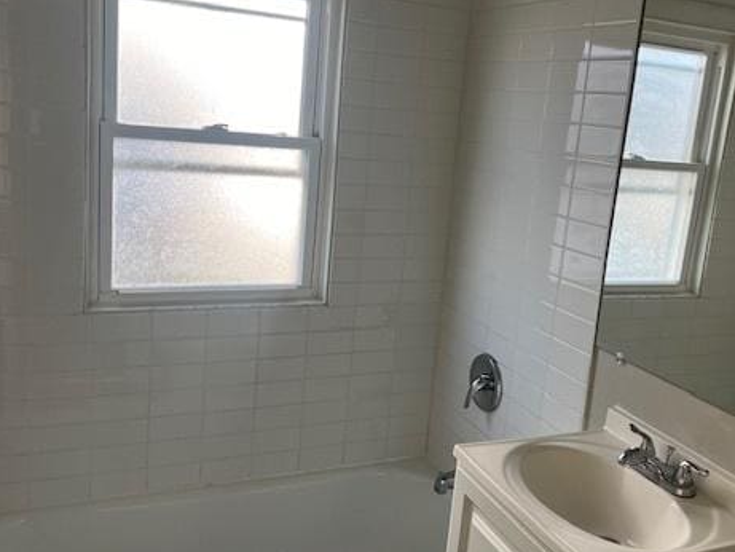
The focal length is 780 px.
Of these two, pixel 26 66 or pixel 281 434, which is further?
pixel 281 434

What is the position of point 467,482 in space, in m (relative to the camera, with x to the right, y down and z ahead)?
(0.23, 0.48, 1.81)

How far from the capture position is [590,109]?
2.14 meters

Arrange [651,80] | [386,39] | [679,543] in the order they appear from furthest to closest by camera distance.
1. [386,39]
2. [651,80]
3. [679,543]

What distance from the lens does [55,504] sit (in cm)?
257

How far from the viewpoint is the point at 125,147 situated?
2.45 meters

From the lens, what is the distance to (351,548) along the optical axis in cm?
288

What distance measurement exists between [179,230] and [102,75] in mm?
531

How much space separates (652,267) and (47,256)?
174cm

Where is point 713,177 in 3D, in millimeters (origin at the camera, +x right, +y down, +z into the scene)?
(815, -231, 1792)

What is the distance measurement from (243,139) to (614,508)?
1.58 metres

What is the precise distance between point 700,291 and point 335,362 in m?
1.40

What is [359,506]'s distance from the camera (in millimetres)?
2904

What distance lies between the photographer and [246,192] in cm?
264

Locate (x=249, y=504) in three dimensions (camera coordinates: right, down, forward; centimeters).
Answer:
(-41, 80, 277)

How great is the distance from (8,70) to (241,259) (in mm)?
906

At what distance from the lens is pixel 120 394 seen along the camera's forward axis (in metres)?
2.57

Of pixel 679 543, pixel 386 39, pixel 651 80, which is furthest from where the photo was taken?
pixel 386 39

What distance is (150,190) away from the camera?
2.51m

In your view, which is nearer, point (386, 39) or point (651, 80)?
point (651, 80)

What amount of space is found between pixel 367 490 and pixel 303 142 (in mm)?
1300

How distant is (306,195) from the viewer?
2.69 m
